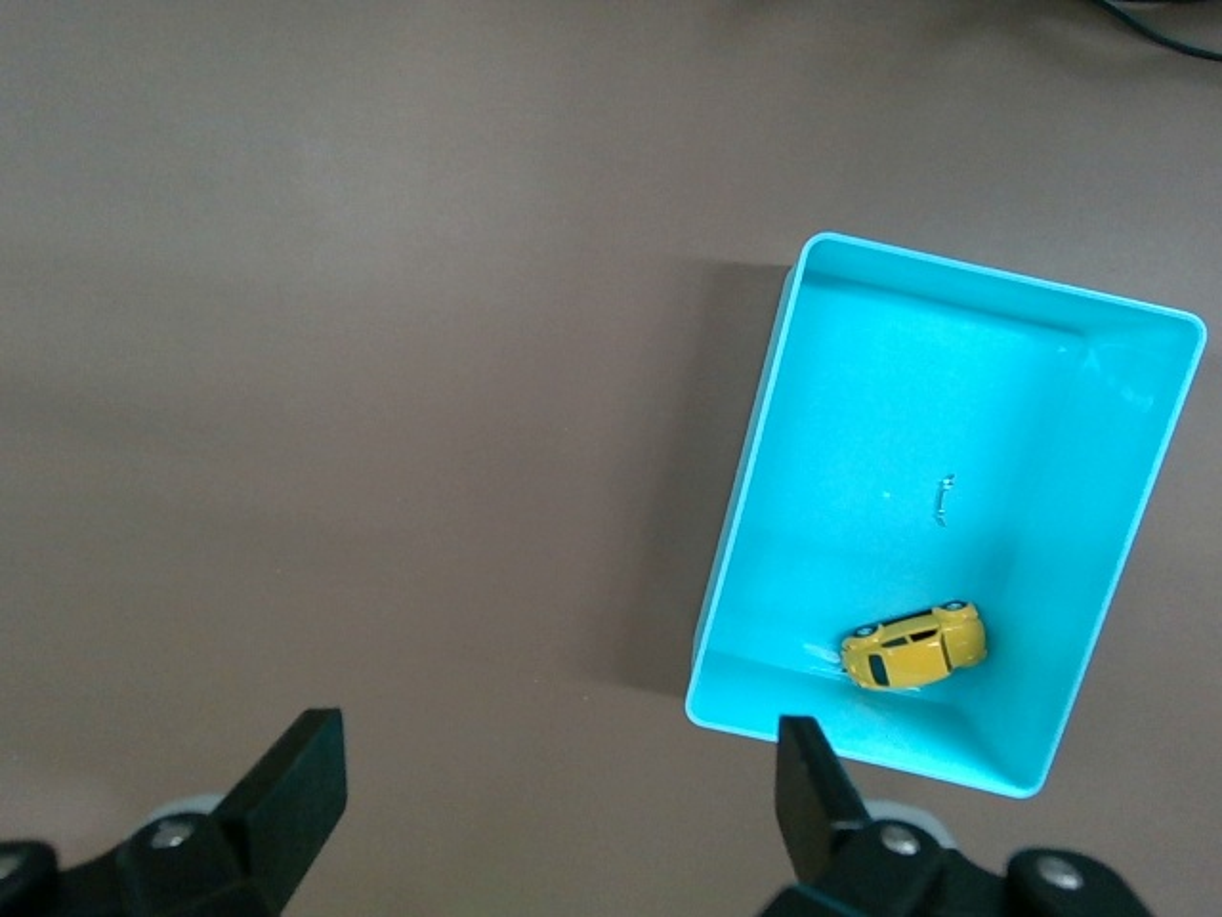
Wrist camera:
(1) In this image, is the car narrower than 7.4 cm?
Solution: Yes
(2) how far away is the car from the camera in this shot
In cm, please. Just the number.
Solution: 53.8
(3) Measure the car for me, longest side. In cm, please. Just the number.
Solution: 10.6
